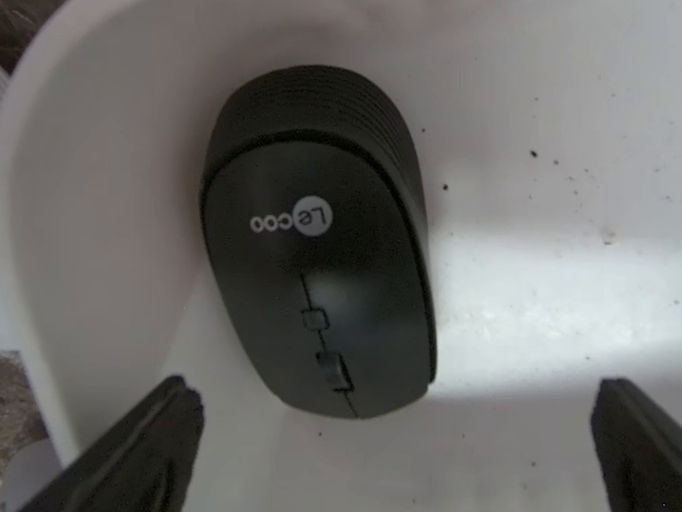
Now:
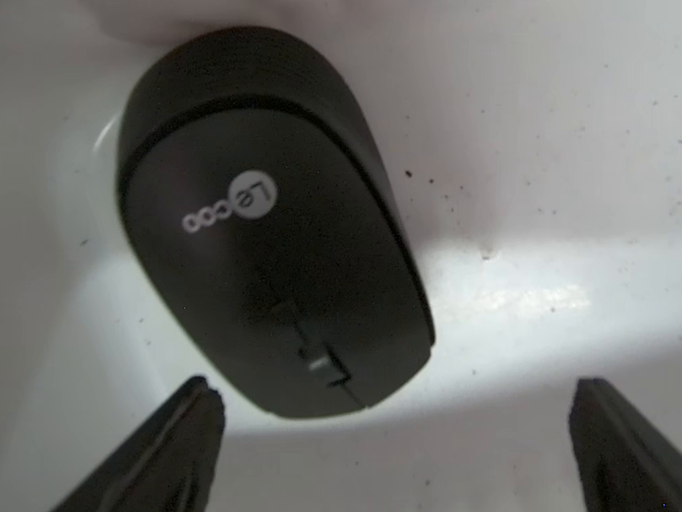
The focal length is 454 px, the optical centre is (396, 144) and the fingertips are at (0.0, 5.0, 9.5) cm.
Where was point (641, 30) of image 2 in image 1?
out of view
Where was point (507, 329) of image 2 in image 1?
[625, 318]
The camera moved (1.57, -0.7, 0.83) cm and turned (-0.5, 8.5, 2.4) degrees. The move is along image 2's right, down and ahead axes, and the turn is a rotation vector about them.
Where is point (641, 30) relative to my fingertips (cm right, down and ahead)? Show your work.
Same point in image 1: out of view, so can't triangulate
Depth ≈ 11.4 cm
Right of the camera ≈ 6.2 cm
Down from the camera ≈ -2.7 cm
From the fingertips = (right, down, depth) - fingertips = (6.2, -2.7, 11.4) - (0.0, 5.0, 9.5) = (6.2, -7.7, 1.9) cm
Between the fingers? no
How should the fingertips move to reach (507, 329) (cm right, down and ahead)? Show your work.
Same point in image 1: (625, 318)
Lens distortion: small
With the camera's turn undone = (625, 318) rotated by (0.5, -8.5, -2.4) degrees = (552, 295)
Disparity in x = 552 - 507 = 45 px
Pixels from centre = 552 - 396 = 156 px
Depth = (focal length * move right - pixels from centre * move ahead) / disparity = (454 * 1.57 - 156 * 0.83) / 45 = (712.78 - 129.48) / 45 = 583.3 / 45 = 13.0 cm
Right of the camera ≈ 3.2 cm
Down from the camera ≈ 5.0 cm
From the fingertips = (right, down, depth) - fingertips = (3.2, 5.0, 13.0) - (0.0, 5.0, 9.5) = (3.2, 0.0, 3.5) cm
Between the fingers? no
